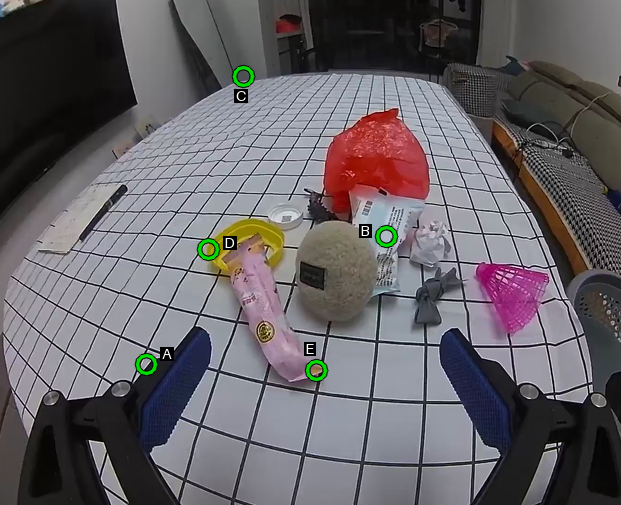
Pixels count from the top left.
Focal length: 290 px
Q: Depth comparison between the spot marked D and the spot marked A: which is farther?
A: Between the spot marked D and the spot marked A, the greater distance from the camera belongs to the spot marked D.
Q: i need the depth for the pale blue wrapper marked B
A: The depth of the pale blue wrapper marked B is 239 mm.
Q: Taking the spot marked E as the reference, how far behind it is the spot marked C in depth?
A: The depth of the spot marked C exceeds that of the spot marked E by 1882 mm.
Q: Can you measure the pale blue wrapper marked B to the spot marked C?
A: The spot marked C lies at a distance from the pale blue wrapper marked B of about 2450 mm.
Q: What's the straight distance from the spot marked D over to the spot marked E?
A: Straight-line distance, the spot marked D to the spot marked E: 163 mm.
